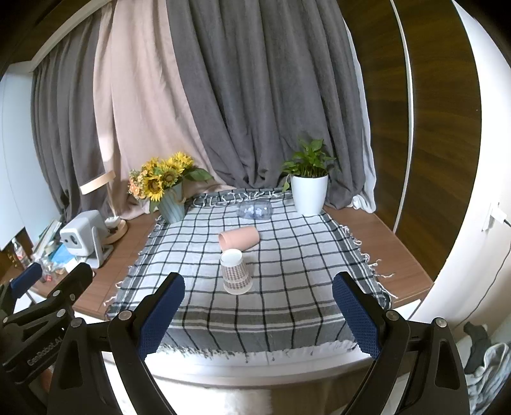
Query: Give me the width of the patterned paper cup at x=236, y=277, please.
Result: Probably around 5.6cm.
Query: Does the pink cup at x=243, y=238 stretch wider than 3cm? (Y/N)
Result: Y
Query: How long is the patterned paper cup at x=236, y=277 please?
Result: 10.7cm or so.
Query: Depth to the checked cloth at x=290, y=309, please.
Result: It's about 38.3cm away.
Query: Not the pixel distance, the real one: how far is the pink cup at x=243, y=238 from the white plant pot at x=309, y=192?
Result: Somewhere around 28.2cm.
